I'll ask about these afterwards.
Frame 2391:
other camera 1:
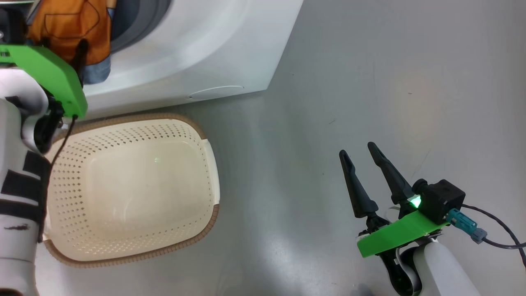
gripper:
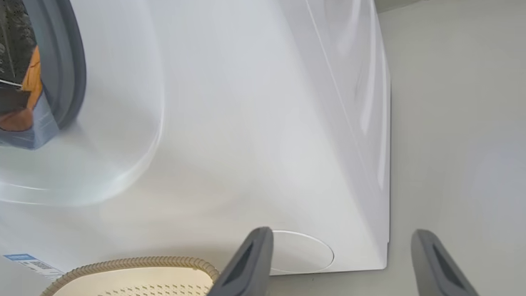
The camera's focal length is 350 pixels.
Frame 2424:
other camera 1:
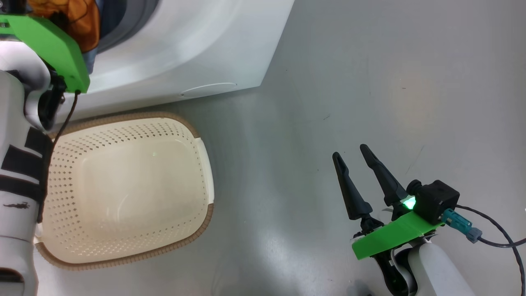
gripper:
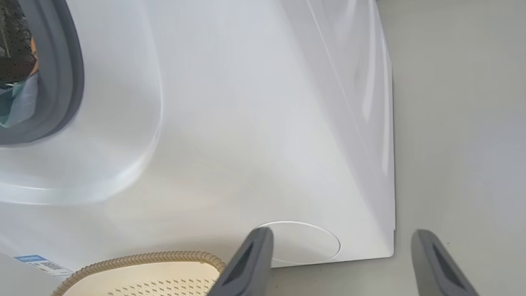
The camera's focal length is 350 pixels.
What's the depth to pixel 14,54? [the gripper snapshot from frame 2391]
44.8 cm
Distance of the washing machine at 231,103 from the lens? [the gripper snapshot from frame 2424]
25.3 cm
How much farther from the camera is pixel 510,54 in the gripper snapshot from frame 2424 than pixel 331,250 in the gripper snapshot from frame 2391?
15.2 cm
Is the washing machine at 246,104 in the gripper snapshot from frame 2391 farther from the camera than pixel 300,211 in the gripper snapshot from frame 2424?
no
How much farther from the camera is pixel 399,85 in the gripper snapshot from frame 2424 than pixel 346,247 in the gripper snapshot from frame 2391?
24.0 cm
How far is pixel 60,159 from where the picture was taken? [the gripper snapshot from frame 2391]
38.0 cm
